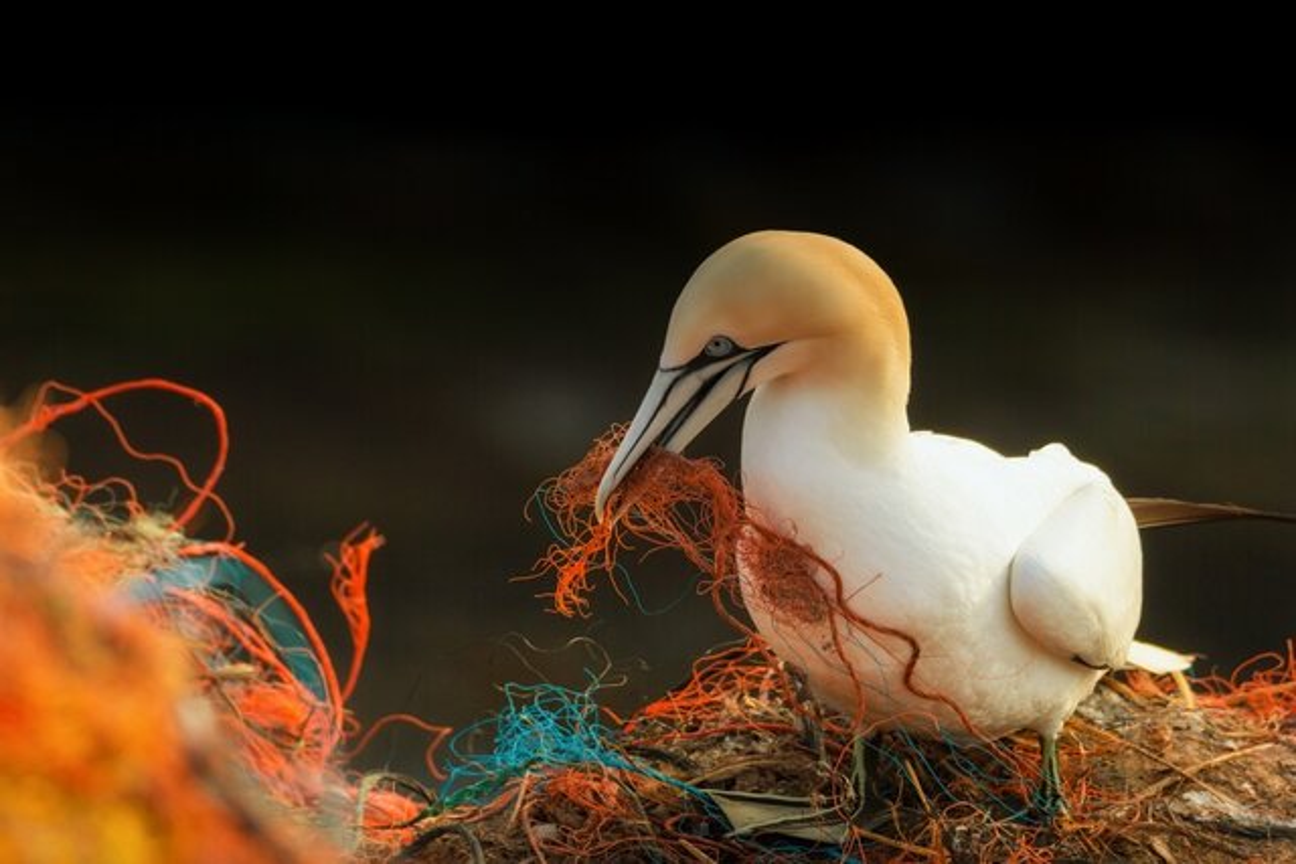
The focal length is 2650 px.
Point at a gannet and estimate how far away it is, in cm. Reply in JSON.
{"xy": [896, 502], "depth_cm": 174.3}
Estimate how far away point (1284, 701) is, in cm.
234.7
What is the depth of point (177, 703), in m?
0.908
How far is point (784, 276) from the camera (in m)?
1.666
